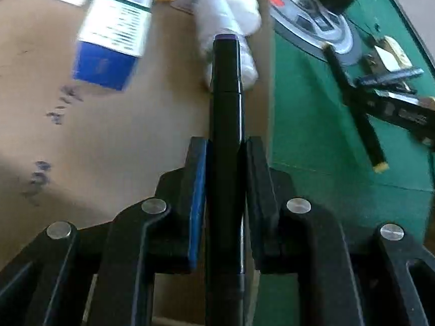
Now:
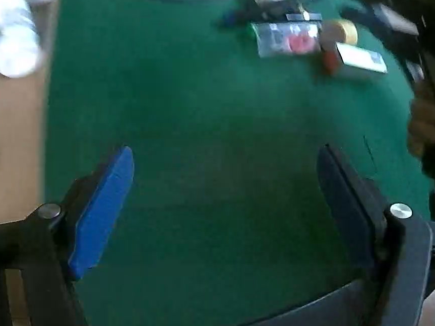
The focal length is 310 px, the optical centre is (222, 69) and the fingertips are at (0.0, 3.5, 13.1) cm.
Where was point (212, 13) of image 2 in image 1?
[345, 74]
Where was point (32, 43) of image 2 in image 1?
[253, 68]
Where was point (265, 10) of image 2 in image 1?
[383, 79]
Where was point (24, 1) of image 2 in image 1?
[239, 28]
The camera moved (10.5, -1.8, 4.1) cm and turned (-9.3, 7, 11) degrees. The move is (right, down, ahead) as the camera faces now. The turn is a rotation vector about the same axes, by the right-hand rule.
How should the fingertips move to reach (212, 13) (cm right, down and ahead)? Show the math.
In image 1: (345, 74)
Lens distortion: too large to triangulate
Estimated depth ~ 31.3 cm
Right of the camera = (x - centre x) * depth / focal length = (212 - 222) * 31.3 / 310 = -1.0 cm
Down from the camera = (y - centre y) * depth / focal length = (13 - 69) * 31.3 / 310 = -5.7 cm
From the fingertips = (right, down, depth) - fingertips = (-1.0, -5.7, 31.3) - (0.0, 3.5, 13.1) = (-1.0, -9.2, 18.2) cm
Would the fingertips close on that exact spot? no
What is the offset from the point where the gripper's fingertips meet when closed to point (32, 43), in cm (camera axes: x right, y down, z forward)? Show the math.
In image 1: (253, 68)
Lens distortion: too large to triangulate
Estimated depth ~ 16.8 cm
Right of the camera ~ -11.9 cm
Down from the camera ~ -1.7 cm
From the fingertips = (right, down, depth) - fingertips = (-11.9, -1.7, 16.8) - (0.0, 3.5, 13.1) = (-11.9, -5.2, 3.7) cm
Would the fingertips close on that exact spot? no
